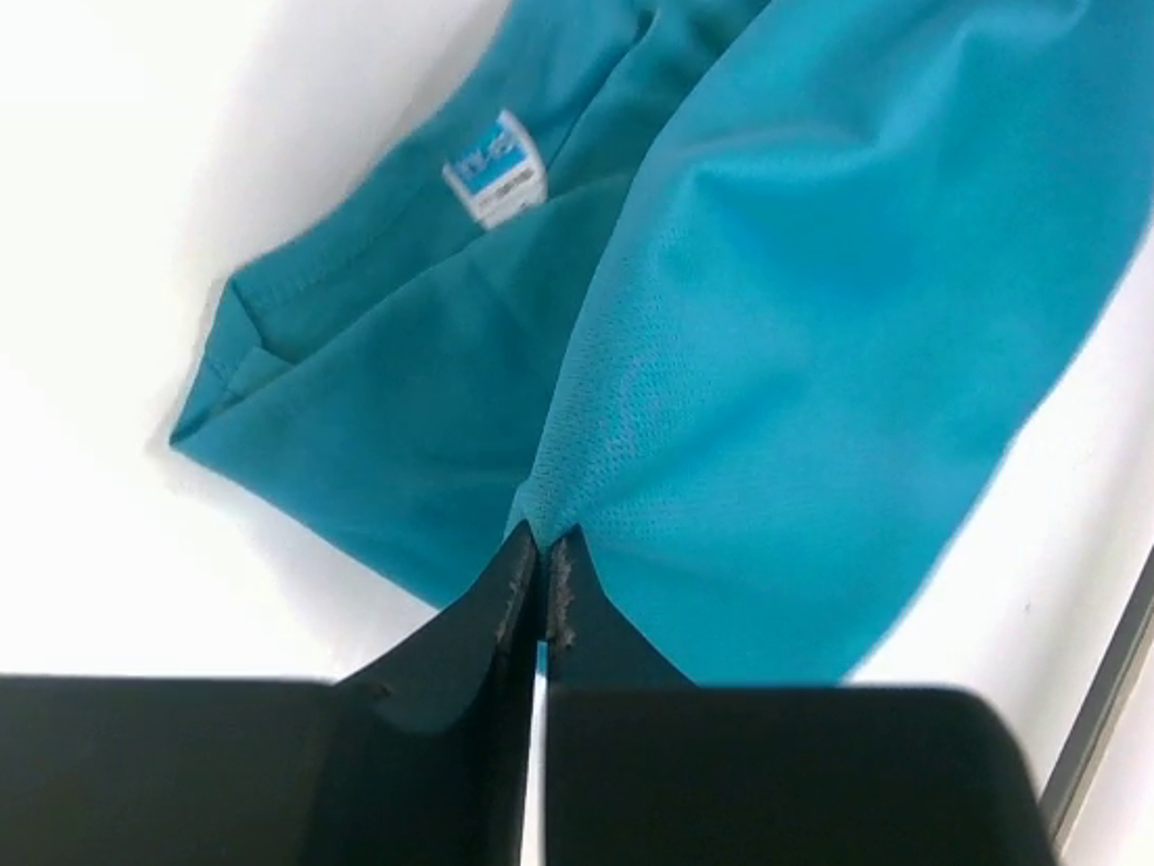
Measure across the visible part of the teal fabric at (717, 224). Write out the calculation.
Physical size: about 18.6 cm
Endpoints: (481, 67), (1021, 425)
Size in pixels = sqrt((1021 - 481)^2 + (425 - 67)^2) = 648 px
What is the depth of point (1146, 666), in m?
0.345
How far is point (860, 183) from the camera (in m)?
0.174
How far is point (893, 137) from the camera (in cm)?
17.1
